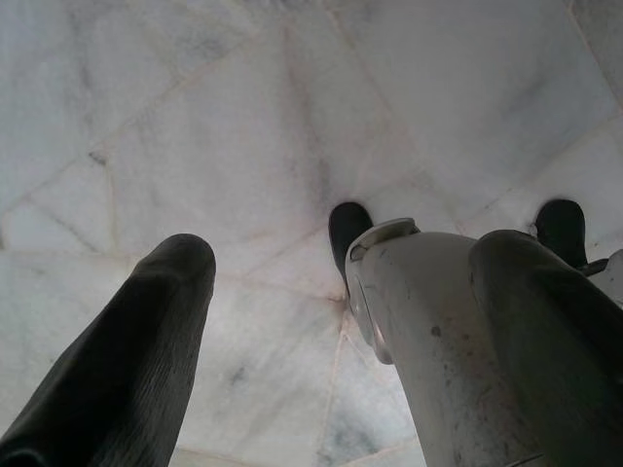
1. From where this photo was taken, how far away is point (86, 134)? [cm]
approx. 59.9cm
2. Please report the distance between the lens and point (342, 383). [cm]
approx. 61.8cm
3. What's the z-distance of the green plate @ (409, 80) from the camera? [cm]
I can't see the green plate here.
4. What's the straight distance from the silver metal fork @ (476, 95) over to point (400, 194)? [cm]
This photo doesn't show any silver metal fork.
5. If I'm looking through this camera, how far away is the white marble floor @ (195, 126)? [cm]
approx. 58.8cm
